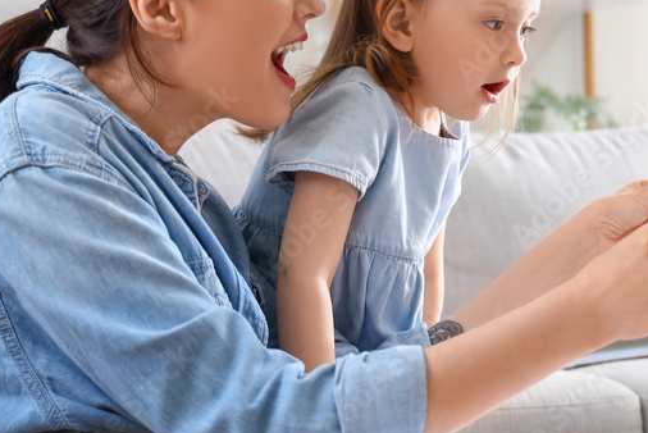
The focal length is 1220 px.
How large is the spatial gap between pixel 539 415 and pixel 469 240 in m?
0.57

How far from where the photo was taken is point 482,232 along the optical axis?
93.9 inches

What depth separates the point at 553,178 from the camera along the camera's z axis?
248 cm

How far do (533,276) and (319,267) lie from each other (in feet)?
0.78

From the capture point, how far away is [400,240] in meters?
1.31

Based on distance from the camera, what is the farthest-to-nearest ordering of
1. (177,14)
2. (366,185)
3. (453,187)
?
(453,187)
(366,185)
(177,14)

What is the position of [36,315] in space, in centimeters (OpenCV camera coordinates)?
(-19, 7, 85)

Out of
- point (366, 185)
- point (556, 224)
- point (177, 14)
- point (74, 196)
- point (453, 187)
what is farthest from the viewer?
point (556, 224)

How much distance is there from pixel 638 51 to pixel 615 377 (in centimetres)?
192

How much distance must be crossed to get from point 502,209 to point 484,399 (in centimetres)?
162

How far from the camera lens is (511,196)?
7.97 ft

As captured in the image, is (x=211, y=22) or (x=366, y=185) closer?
(x=211, y=22)

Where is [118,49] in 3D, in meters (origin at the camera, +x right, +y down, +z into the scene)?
(-0.17, -0.14, 1.05)

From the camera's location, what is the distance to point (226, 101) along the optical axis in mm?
1071

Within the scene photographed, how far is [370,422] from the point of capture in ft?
2.63

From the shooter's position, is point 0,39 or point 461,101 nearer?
point 0,39

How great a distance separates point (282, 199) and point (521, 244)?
1189 millimetres

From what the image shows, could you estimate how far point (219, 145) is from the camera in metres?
2.22

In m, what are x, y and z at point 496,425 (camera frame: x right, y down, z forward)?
(0.26, 0.32, 1.85)

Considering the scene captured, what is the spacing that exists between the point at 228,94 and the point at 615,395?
1106 millimetres

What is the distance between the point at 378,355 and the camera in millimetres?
829

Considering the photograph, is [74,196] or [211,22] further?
[211,22]

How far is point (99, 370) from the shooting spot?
0.83m
